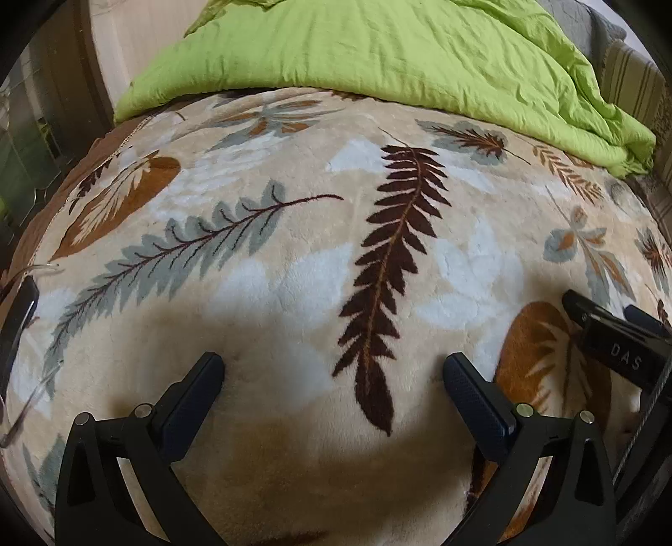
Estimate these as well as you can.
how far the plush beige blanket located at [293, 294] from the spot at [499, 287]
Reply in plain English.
I get 0.120 meters.
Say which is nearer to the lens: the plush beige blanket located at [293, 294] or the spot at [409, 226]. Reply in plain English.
Should be the plush beige blanket located at [293, 294].
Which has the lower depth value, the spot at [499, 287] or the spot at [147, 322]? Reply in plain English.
The spot at [147, 322] is closer to the camera.
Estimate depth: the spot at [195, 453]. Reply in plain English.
Depth: 0.079 meters.
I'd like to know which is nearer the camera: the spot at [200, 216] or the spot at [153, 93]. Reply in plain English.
The spot at [200, 216] is closer to the camera.
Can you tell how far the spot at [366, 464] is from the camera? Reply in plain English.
Close to 0.081 meters.
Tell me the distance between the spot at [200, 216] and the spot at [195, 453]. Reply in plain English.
Around 0.146 meters.
